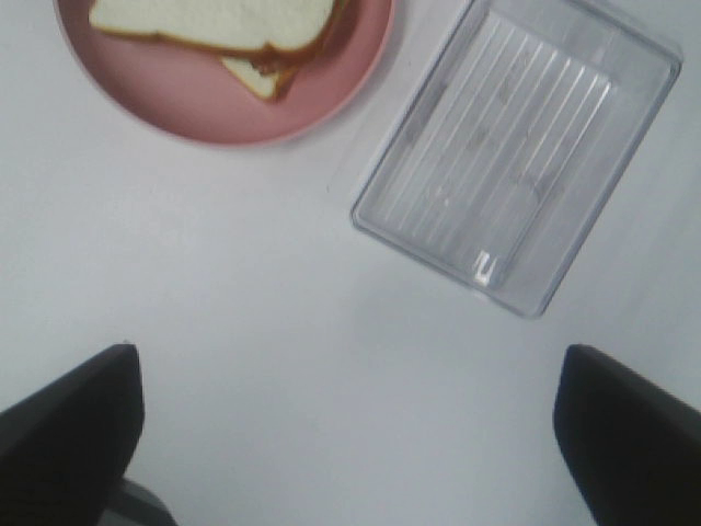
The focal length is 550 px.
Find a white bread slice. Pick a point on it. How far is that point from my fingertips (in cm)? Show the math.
Where the fingertips would meet: at (351, 386), depth ≈ 12.0 cm
White bread slice: at (237, 27), depth ≈ 32.0 cm
Ahead = object depth - fingertip depth = 32.0 - 12.0 = 20.0 cm
Right of the fingertips ≈ -6.6 cm
Down from the fingertips ≈ -15.7 cm
Total distance = sqrt(ahead^2 + right^2 + down^2) = sqrt(20.0^2 + (-6.6)^2 + (-15.7)^2) = 26.3 cm
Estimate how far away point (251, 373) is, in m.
0.369
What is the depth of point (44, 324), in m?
0.358
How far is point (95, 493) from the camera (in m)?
0.101
